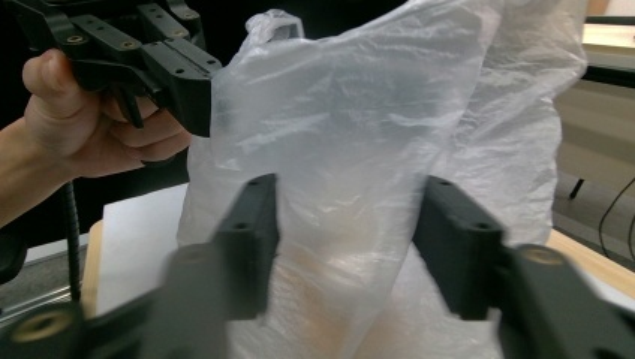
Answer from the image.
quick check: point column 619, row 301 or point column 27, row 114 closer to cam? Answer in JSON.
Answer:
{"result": "point column 27, row 114"}
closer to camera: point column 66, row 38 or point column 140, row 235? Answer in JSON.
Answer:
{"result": "point column 66, row 38"}
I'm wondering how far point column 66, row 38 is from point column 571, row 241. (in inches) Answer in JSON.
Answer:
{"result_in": 21.7}
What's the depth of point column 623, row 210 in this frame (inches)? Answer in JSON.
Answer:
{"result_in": 58.3}
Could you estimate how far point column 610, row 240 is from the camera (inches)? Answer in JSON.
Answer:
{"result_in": 53.0}
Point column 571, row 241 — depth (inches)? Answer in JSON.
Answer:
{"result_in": 16.9}
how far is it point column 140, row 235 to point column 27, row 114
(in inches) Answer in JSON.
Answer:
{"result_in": 12.6}
